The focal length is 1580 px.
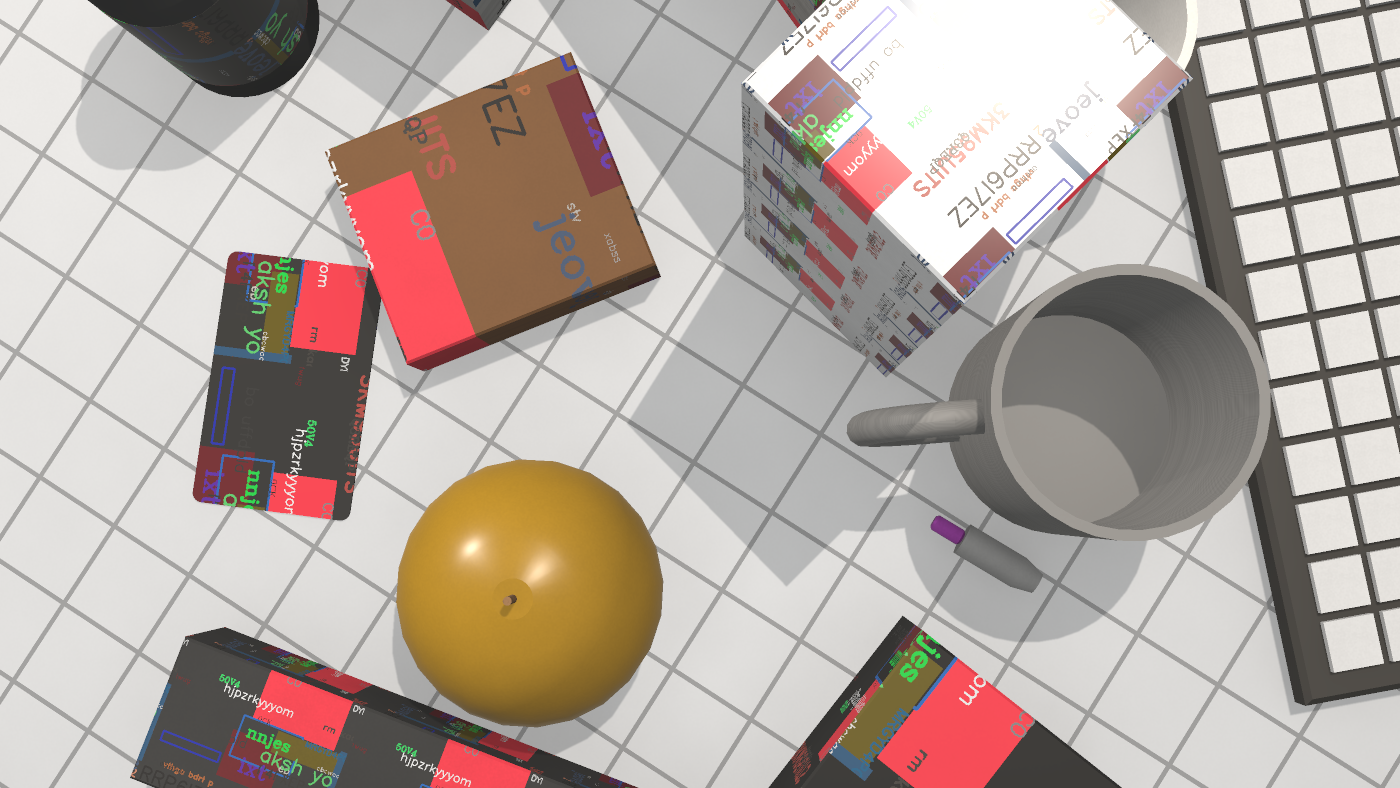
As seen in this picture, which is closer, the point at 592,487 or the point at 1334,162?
the point at 592,487

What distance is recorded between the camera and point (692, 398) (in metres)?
0.532

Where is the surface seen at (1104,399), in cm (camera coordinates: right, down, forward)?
(13.4, 0.2, 52.4)

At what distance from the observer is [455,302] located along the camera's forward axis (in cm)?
50.8

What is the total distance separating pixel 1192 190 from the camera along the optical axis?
0.523 m

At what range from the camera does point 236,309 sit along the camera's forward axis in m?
0.538

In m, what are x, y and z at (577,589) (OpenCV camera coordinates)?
(-0.035, 0.056, 0.457)

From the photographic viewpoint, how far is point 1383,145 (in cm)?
51.4

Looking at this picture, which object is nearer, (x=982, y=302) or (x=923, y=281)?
(x=923, y=281)

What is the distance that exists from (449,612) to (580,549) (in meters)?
0.042

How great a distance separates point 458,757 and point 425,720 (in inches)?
0.85

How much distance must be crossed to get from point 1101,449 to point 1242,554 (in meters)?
0.058

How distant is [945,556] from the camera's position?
52.6 cm

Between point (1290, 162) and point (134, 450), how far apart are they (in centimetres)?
39.5

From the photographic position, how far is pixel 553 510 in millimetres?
464

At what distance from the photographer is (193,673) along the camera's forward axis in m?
0.492

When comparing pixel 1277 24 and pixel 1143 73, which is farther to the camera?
pixel 1277 24
